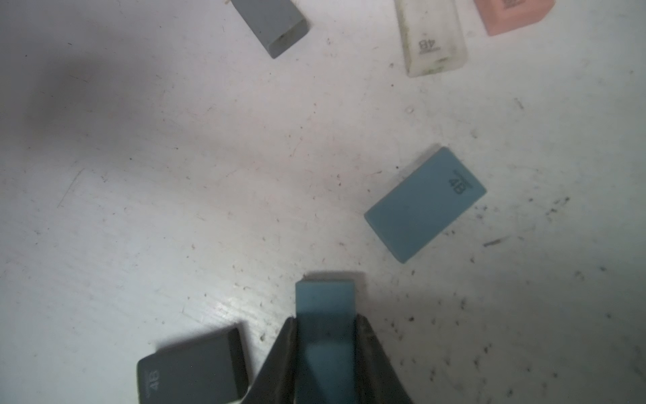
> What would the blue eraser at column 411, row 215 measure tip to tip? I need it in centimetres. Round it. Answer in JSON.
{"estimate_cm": 4}
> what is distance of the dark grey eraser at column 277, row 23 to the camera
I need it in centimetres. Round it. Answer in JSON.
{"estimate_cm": 12}
